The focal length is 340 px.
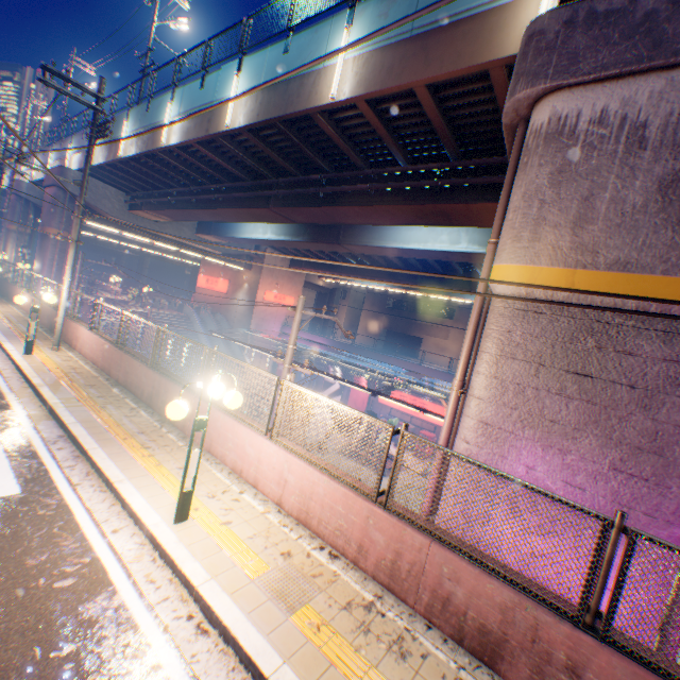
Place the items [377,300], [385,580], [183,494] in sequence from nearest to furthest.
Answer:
[385,580] < [183,494] < [377,300]

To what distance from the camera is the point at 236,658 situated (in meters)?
3.64

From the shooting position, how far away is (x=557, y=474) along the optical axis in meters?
5.07

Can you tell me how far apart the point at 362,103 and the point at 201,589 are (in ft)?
35.7

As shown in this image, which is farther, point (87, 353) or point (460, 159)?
point (87, 353)

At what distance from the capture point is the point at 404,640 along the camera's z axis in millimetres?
4098

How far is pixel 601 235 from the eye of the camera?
4.94 m

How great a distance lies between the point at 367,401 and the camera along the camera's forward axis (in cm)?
3194

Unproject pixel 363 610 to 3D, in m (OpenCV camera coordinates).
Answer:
(0.31, 3.49, 4.39)

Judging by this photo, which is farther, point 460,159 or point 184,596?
point 460,159

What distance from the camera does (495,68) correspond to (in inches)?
276

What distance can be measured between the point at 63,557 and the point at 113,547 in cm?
54

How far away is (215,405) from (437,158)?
10.1 m

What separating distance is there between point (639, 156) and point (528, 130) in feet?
5.72

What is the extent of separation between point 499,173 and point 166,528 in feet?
38.0

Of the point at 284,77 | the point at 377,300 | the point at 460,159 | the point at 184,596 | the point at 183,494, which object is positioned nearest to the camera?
the point at 284,77

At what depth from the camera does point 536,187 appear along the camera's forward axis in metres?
5.52

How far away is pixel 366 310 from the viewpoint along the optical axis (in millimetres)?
57750

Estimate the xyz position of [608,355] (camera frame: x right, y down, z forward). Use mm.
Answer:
(3813, 219, 4832)

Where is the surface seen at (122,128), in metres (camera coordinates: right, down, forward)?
(-11.89, -11.60, 18.61)

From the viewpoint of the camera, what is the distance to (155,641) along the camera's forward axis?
3.65 meters

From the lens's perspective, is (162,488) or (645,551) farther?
(162,488)

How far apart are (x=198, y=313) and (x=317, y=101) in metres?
32.8
